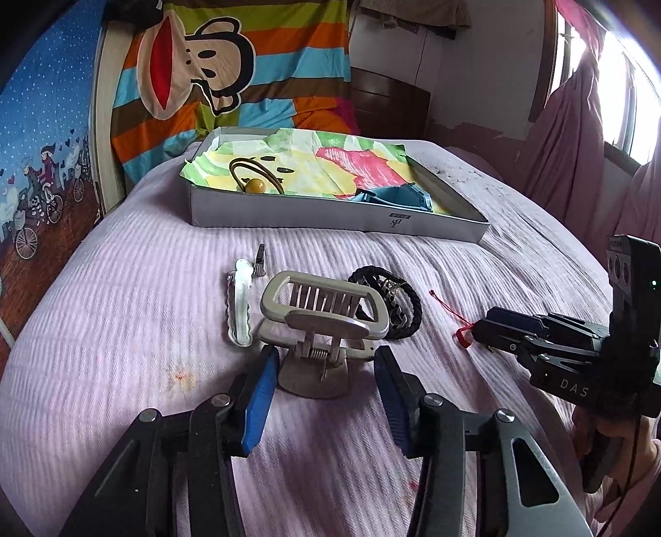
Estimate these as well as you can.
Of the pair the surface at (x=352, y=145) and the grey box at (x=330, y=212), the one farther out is the surface at (x=352, y=145).
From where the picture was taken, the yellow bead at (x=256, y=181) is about 19.9 centimetres away.
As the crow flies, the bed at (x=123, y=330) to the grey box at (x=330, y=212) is 16.8 centimetres.
